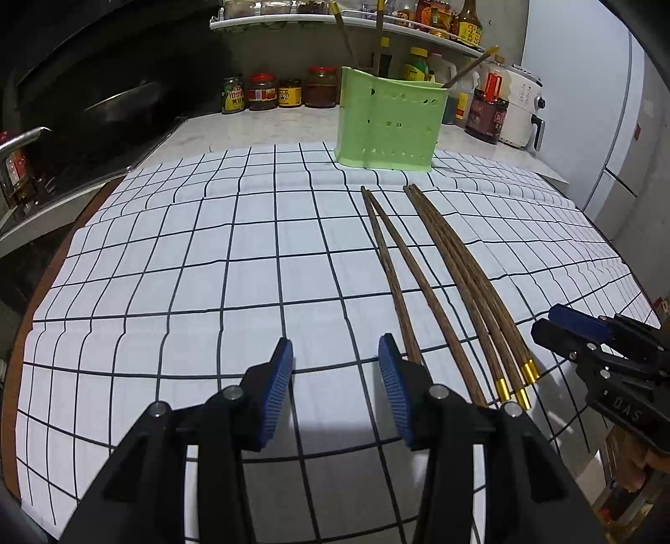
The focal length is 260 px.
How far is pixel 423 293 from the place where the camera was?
0.180 m

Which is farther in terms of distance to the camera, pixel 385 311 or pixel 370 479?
pixel 385 311

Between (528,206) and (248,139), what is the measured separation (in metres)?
0.495

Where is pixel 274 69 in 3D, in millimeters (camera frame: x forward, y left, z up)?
(546, 174, 618)

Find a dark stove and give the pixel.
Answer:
(105, 126)

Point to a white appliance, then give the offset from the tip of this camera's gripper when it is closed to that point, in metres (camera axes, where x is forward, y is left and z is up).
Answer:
(524, 113), offset (0.397, -0.616, 0.582)

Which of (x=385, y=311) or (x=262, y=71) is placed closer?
(x=385, y=311)

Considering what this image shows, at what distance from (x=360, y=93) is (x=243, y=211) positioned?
0.198 meters

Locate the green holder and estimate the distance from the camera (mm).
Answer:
[387,119], 274 mm

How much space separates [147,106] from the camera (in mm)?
377

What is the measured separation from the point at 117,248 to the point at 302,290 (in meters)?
0.199

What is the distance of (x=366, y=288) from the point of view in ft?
0.588

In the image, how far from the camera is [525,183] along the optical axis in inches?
15.71

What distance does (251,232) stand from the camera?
0.211 meters

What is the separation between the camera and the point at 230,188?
9.96 inches

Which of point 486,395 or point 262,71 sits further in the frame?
point 262,71

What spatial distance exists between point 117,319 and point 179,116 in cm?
75.9

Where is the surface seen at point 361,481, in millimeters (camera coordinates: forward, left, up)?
(98, -13, -97)

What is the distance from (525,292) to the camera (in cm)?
18.8

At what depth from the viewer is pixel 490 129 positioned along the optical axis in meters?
0.549
